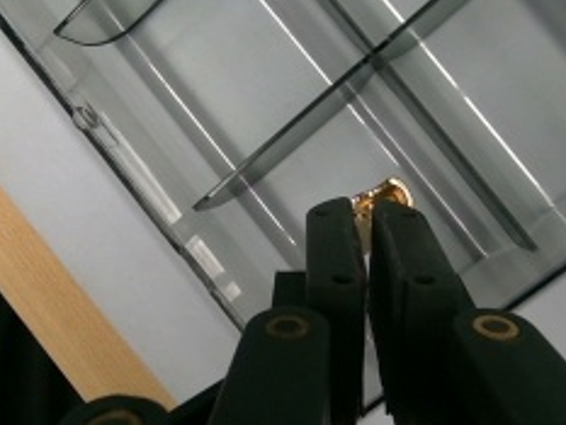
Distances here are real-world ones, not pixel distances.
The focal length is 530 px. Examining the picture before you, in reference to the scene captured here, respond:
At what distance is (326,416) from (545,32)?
0.399 feet

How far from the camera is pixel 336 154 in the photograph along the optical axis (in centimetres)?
14.9

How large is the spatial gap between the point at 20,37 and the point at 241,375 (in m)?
0.099

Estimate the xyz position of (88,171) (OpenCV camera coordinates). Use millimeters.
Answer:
(-59, -12, 165)

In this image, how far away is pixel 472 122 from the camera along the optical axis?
14.0 cm

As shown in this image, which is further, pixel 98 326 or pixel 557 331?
pixel 98 326

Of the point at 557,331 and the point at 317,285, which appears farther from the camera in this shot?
the point at 557,331

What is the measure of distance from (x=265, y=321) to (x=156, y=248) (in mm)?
98

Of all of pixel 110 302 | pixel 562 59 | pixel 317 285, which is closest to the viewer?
pixel 317 285

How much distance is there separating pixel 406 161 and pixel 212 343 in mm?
80

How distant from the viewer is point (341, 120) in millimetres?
147

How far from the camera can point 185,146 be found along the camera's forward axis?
0.158 meters

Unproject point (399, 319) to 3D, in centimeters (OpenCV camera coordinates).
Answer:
(1.7, 1.5, 7.4)

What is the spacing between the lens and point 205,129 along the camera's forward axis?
0.156m

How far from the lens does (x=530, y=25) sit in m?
0.135

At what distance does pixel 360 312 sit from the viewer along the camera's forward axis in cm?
7.5

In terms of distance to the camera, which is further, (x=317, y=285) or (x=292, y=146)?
(x=292, y=146)

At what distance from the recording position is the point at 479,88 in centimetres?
13.9

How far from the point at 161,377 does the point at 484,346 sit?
0.125 m

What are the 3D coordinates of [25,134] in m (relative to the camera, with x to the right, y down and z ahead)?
(-0.079, -0.024, 0.168)

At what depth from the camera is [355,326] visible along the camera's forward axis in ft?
0.247

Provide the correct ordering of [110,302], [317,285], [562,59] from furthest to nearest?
[110,302] → [562,59] → [317,285]

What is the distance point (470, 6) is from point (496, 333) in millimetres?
103
